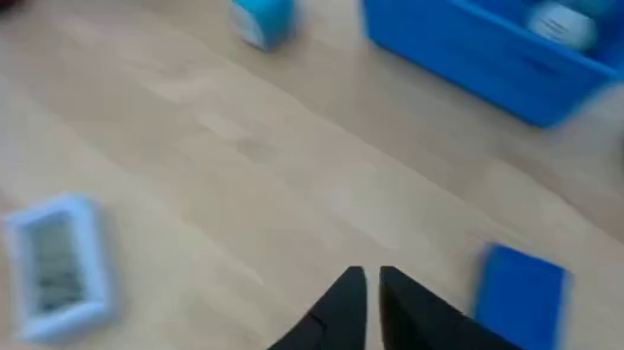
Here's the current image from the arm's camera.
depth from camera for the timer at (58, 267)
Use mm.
173 mm.
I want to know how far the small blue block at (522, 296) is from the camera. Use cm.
16.8 cm.
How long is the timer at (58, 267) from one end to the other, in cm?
6.8 cm.
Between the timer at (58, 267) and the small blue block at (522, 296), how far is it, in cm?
20.8 cm.
